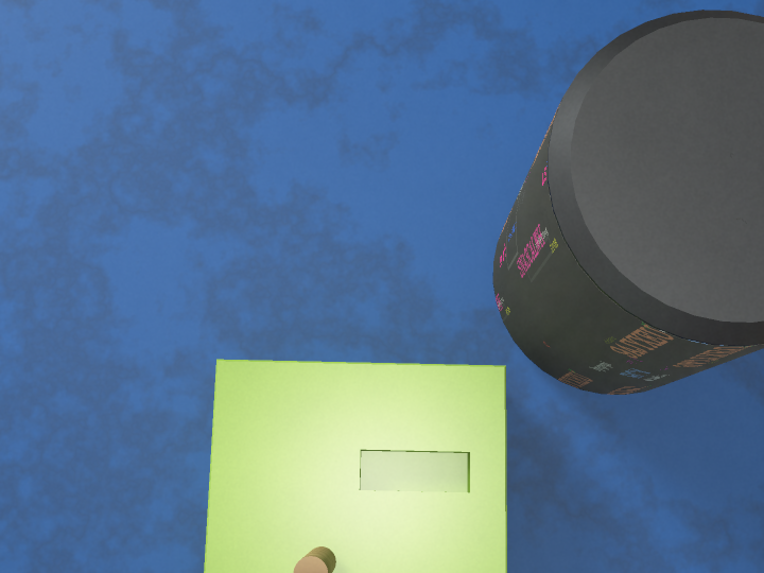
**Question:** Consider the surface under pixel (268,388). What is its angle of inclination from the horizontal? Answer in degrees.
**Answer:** roughly 0 degrees

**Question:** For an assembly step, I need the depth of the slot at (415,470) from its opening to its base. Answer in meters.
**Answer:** roughly 0.009 m

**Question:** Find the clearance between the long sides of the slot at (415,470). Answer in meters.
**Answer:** roughly 0.011 m

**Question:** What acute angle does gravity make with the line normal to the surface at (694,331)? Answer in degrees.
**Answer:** roughly 45 degrees

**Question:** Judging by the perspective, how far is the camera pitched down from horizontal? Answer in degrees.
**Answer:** roughly 78 degrees

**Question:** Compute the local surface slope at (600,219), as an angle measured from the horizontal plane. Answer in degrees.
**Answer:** roughly 0 degrees

